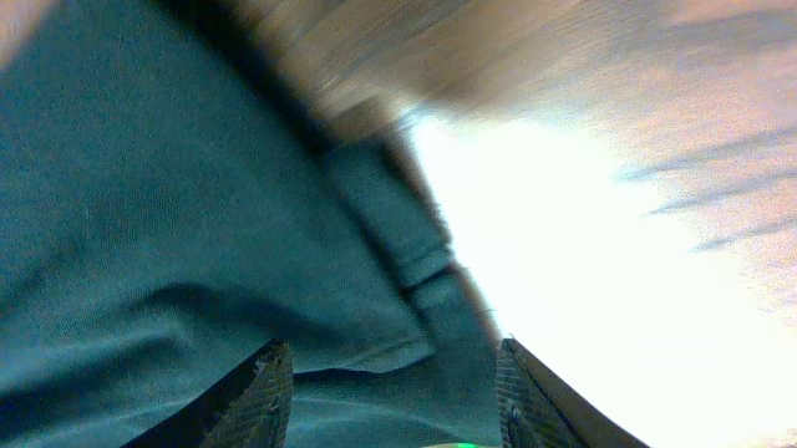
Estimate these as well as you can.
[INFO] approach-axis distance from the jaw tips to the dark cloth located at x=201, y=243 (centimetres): 4.6
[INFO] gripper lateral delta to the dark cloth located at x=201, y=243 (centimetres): left 6.4
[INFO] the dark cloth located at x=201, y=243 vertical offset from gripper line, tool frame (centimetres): up 0.9
